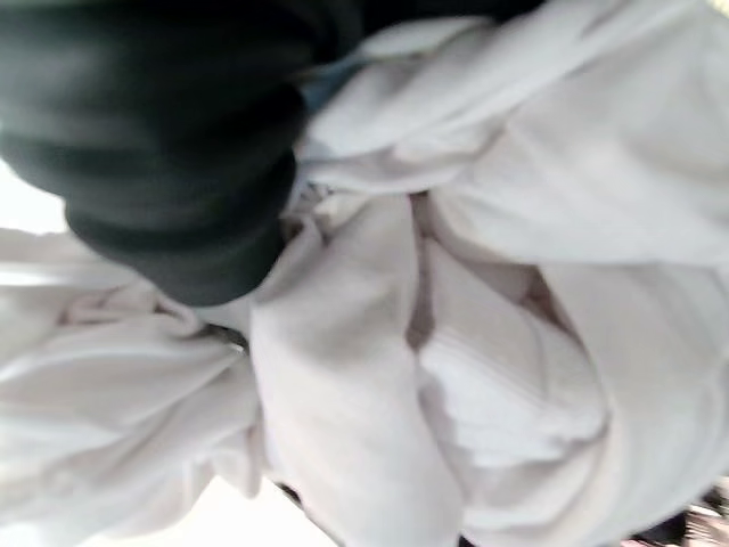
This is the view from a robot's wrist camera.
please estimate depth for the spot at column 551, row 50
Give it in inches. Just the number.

2.6

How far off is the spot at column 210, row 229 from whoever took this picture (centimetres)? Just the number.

7.5

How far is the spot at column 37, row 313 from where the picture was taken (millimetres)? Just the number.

95

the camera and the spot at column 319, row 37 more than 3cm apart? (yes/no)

yes

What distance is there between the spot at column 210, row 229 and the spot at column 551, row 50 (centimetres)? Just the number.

7.4

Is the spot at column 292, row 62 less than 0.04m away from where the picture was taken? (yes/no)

no

